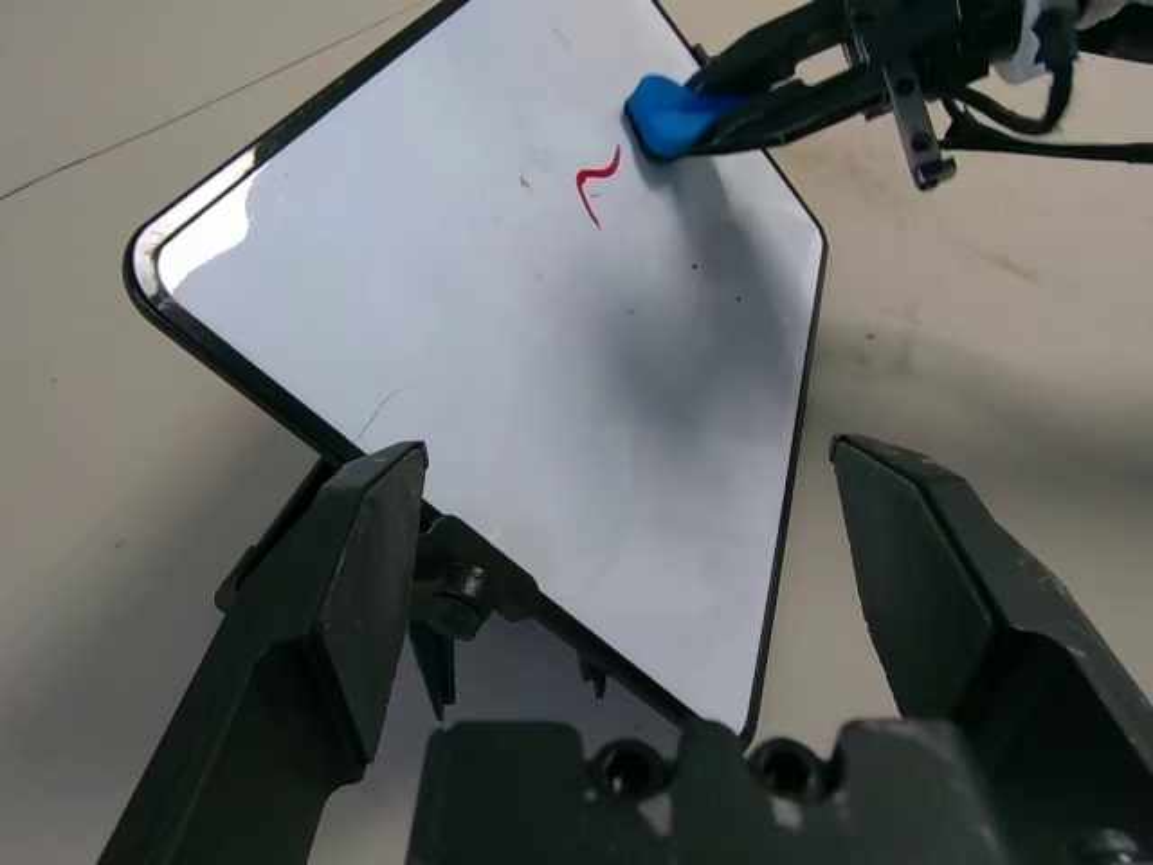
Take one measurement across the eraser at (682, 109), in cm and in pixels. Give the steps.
Real span ≈ 3.3 cm
Opposite edges: (650, 74), (705, 134)
Apparent span = √((705 − 650)² + (134 − 74)²) = 81 px
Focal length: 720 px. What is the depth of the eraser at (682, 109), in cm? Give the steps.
Distance = focal length × real span ÷ apparent span = 720 × 3.3 ÷ 81 = 29.3 cm
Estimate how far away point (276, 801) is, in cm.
7.3
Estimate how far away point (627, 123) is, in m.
0.269
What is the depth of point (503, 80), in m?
0.221
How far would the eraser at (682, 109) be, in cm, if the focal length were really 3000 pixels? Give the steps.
Distance = focal length × real span ÷ apparent span = 3000 × 3.3 ÷ 81 = 122.2 cm
